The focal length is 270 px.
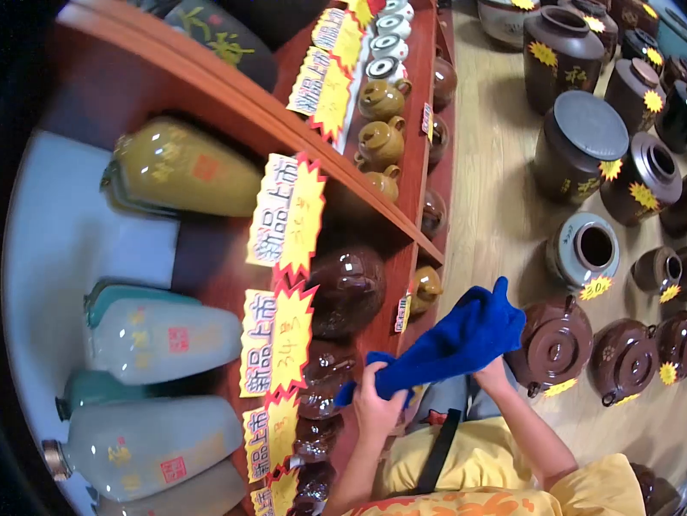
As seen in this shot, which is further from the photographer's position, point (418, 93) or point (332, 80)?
point (418, 93)

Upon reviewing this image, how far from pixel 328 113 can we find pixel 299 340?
30.1 cm

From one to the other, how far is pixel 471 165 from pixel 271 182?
1137 mm

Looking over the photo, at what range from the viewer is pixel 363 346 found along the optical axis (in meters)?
0.732

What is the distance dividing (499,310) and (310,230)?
0.997 feet

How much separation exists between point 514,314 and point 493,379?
12.1 centimetres

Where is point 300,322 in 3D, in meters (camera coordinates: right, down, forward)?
(-0.055, 0.080, 0.324)

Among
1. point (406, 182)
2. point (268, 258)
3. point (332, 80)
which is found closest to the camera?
point (268, 258)

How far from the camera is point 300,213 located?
1.005ft

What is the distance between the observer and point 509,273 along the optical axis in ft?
3.232

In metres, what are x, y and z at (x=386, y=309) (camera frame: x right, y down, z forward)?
(0.123, 0.146, 0.739)

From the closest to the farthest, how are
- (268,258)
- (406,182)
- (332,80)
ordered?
(268,258) → (332,80) → (406,182)

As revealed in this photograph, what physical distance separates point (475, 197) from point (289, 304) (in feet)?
3.583

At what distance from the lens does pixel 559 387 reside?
61.6cm

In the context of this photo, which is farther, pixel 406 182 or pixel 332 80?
pixel 406 182

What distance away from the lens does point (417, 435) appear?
44.1 cm

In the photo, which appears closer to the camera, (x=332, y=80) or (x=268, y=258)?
(x=268, y=258)

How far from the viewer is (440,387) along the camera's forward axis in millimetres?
703

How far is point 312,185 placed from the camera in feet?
1.052

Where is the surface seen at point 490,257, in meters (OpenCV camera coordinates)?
(0.649, -0.008, 1.042)

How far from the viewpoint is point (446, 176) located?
1.224m

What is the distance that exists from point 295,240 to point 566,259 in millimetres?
865

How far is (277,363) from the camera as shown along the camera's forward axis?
291mm
